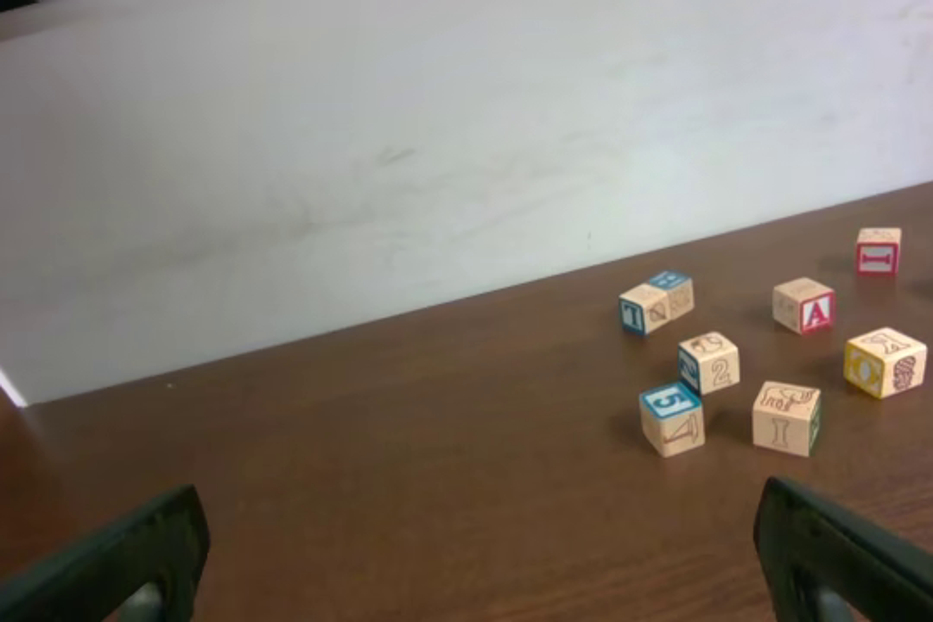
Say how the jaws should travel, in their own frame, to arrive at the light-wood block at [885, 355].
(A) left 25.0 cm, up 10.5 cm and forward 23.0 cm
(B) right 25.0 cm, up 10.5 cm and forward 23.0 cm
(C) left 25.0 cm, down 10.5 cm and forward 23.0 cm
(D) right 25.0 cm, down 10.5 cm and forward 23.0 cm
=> (D)
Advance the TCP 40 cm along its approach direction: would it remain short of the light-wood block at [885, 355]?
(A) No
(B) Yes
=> (A)
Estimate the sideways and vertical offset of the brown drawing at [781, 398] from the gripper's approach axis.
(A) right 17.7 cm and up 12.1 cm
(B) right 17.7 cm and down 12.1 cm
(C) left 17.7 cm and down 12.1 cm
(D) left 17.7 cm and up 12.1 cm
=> (B)
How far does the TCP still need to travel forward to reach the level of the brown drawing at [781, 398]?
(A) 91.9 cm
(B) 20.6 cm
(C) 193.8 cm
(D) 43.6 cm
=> (B)
